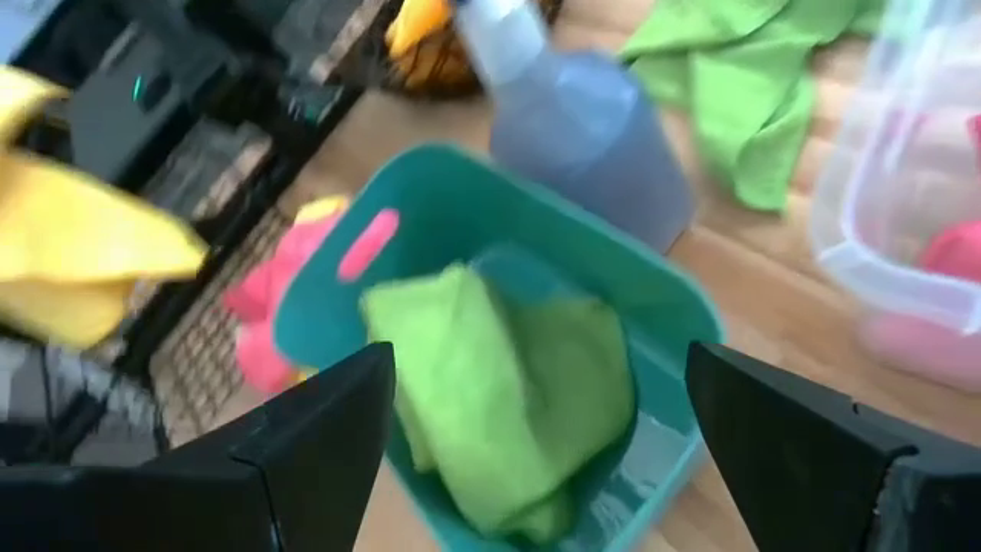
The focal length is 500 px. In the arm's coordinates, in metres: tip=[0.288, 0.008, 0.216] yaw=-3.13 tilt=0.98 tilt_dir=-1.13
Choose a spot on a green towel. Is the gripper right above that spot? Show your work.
Green towel: at (515, 382)
Going straight down, the gripper lands at: (726, 476)
Offset right in the picture ≈ -0.095 m
Offset up in the picture ≈ 0.051 m
Picture right, in the arm's axes = (cos(yaw), sin(yaw)) = (cos(-3.13), sin(-3.13)) = (-1.000, -0.012)
Picture up, in the arm's axes = (-sin(yaw), cos(yaw)) = (0.012, -1.000)
Move = offset right * picture right + offset up * picture up = -0.095 * (-1.000, -0.012) + 0.051 * (0.012, -1.000) = (0.096, -0.050) m
Target = tip + move = (0.288, 0.008) + (0.096, -0.050) = (0.384, -0.042) m
Distance to move = sqrt(0.096^2 + (-0.050)^2) = 0.108 m
Lined up (within 0.02 m)? 0.108 >= 0.02, so no
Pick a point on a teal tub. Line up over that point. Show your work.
Teal tub: at (482, 220)
Going straight down, the gripper lands at: (726, 476)
Offset right in the picture ≈ -0.135 m
Offset up in the picture ≈ 0.192 m
Picture right, in the arm's axes = (cos(yaw), sin(yaw)) = (cos(-3.13), sin(-3.13)) = (-1.000, -0.012)
Picture up, in the arm's axes = (-sin(yaw), cos(yaw)) = (0.012, -1.000)
Move = offset right * picture right + offset up * picture up = -0.135 * (-1.000, -0.012) + 0.192 * (0.012, -1.000) = (0.137, -0.190) m
Target = tip + move = (0.288, 0.008) + (0.137, -0.190) = (0.425, -0.182) m
Distance to move = sqrt(0.137^2 + (-0.190)^2) = 0.234 m
Lined up before the move (within 0.02 m)? 0.234 >= 0.02, so no
